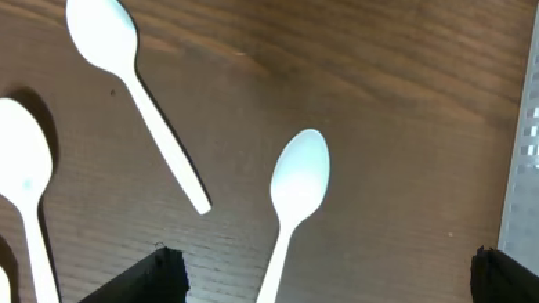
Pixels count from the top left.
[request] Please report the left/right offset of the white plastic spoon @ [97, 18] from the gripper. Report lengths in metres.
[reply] 0.147 m left.
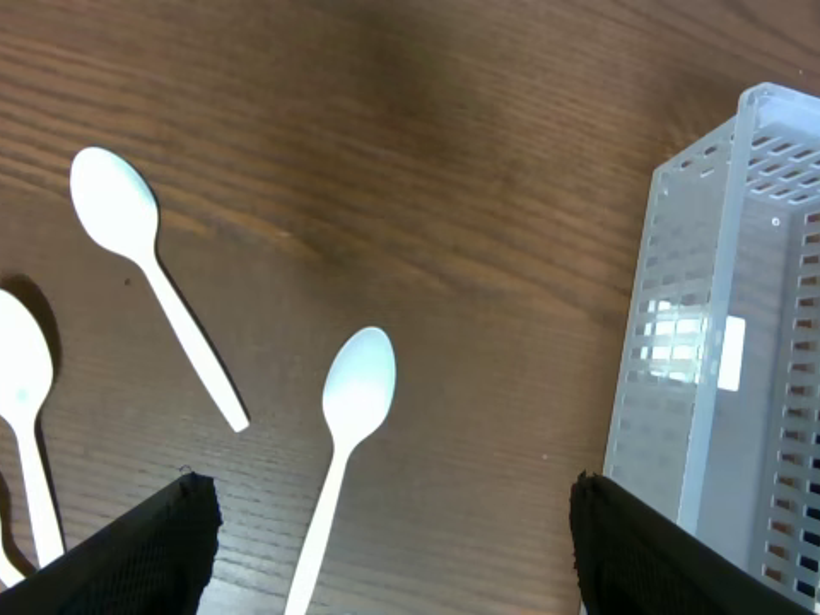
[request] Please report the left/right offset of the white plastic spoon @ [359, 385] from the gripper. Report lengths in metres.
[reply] 0.015 m left.
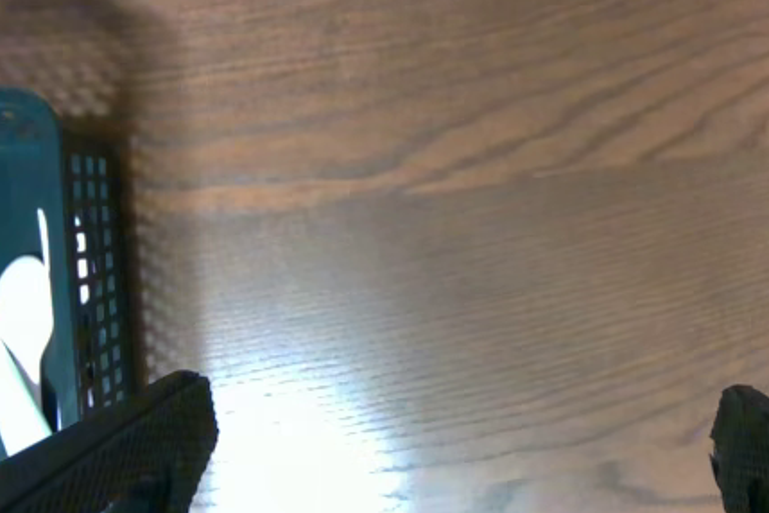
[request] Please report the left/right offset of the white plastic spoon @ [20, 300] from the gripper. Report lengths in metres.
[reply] 0.236 m left.
